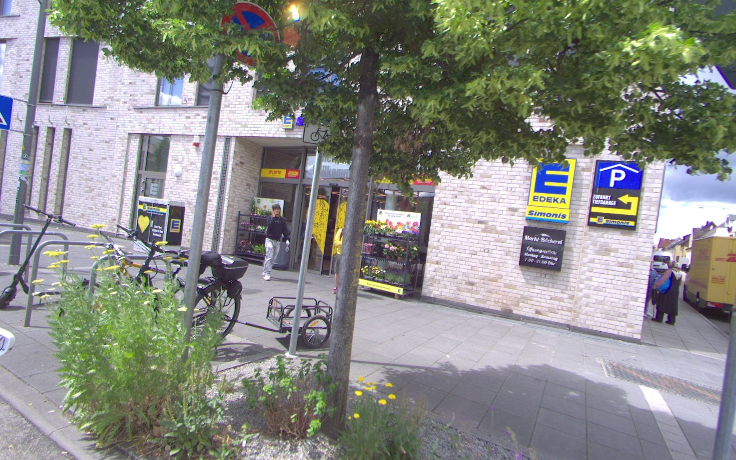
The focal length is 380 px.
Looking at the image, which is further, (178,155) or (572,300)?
(178,155)

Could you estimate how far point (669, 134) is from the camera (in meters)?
2.14

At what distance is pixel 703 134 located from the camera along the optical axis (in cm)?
208

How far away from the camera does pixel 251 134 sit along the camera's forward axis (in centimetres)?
1099

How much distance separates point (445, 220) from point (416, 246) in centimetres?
113

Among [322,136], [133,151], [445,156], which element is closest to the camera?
[445,156]

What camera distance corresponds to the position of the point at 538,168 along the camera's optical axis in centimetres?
236

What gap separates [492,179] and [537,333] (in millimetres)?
3242

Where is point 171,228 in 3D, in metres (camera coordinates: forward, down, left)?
(10.53, -0.33, 5.52)

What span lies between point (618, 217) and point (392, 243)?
4.58 meters

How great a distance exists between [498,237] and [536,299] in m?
1.46

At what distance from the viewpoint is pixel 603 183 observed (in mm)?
7251

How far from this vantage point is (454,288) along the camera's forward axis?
854 centimetres

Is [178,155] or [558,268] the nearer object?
[558,268]

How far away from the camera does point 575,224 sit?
760 centimetres

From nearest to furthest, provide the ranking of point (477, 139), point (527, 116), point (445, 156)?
1. point (527, 116)
2. point (477, 139)
3. point (445, 156)

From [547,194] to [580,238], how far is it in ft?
3.49

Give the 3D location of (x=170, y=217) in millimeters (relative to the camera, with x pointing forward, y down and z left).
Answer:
(10453, -619, 5521)

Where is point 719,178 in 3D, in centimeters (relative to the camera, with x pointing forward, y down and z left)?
(206, -32, -190)

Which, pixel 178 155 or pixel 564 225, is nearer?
pixel 564 225

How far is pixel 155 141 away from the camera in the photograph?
15.7m

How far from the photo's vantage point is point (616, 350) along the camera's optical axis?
20.9 feet

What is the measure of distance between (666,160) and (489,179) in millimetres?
5974
